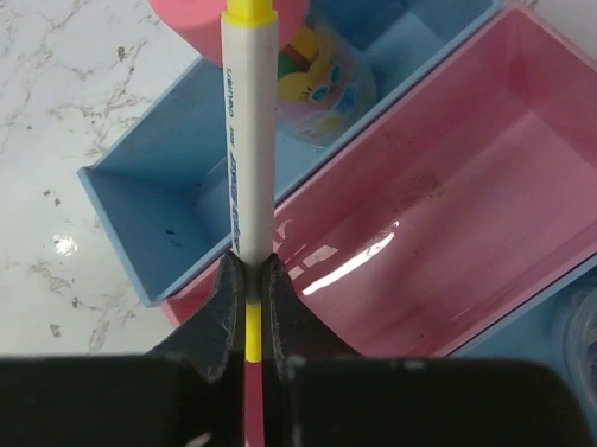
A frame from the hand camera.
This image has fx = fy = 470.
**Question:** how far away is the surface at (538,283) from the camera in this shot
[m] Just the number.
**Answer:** 0.142

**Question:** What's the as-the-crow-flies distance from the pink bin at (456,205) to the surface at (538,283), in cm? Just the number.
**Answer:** 7.9

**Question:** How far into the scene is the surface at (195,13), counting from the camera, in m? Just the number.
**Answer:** 0.125

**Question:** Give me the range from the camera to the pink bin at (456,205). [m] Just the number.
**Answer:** 0.217

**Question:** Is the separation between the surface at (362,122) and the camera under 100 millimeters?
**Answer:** Nope

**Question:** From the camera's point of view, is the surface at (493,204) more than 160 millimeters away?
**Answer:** Yep

